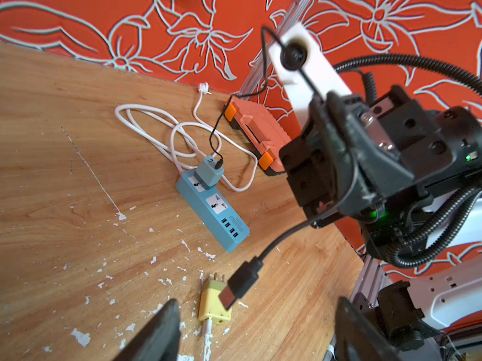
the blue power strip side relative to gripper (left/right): left
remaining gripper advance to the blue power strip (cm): 25.2
